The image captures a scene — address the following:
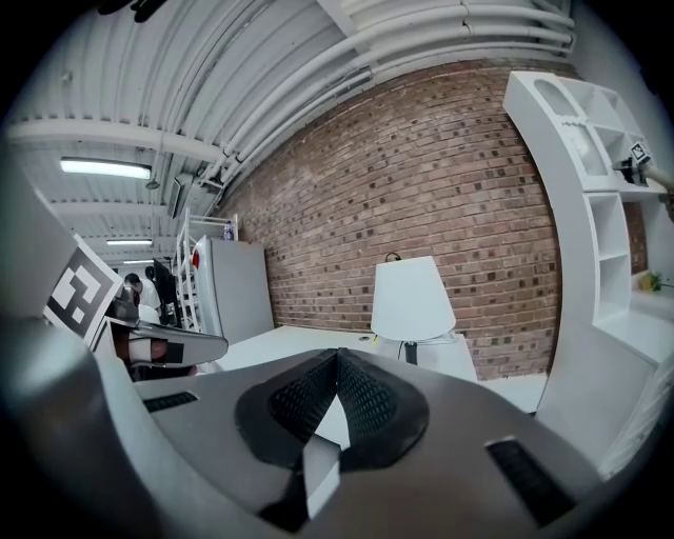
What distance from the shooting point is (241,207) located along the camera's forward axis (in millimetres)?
1741

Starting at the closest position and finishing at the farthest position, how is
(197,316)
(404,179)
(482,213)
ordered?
(482,213)
(404,179)
(197,316)

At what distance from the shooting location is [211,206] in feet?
6.878

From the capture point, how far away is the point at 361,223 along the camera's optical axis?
0.964 meters

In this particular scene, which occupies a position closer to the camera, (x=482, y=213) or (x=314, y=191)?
(x=482, y=213)

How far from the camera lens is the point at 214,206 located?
213.2cm

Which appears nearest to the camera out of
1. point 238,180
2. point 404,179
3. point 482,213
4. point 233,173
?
point 482,213

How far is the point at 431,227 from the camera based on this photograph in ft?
2.489

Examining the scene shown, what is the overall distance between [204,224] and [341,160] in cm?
161.8

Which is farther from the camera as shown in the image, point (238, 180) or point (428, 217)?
point (238, 180)

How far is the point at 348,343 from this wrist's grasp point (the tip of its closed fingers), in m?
0.716

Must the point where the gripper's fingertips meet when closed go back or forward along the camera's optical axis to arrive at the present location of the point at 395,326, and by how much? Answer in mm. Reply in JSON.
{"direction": "forward", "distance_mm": 217}

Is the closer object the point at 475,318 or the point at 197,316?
the point at 475,318

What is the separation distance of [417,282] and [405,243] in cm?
58.6

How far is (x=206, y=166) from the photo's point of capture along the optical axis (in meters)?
1.538

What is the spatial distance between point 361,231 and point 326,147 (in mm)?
748

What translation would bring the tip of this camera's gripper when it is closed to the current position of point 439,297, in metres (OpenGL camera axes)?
(0.225, -0.006, -0.199)

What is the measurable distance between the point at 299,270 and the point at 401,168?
3.326 ft

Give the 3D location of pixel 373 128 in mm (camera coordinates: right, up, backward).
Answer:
(237, 957, -856)

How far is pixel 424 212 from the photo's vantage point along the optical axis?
768 mm

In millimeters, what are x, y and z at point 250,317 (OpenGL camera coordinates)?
(-738, -399, -1203)

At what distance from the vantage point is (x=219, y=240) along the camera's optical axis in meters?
1.059

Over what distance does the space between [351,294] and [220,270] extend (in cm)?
99.2

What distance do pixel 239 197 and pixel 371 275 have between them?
1964 mm

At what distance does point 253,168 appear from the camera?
1601 millimetres

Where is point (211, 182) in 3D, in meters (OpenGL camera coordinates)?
(-1.618, 1.112, -1.553)

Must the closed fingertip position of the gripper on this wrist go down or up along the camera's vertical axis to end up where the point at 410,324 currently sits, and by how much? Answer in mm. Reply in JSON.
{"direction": "down", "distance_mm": 61}
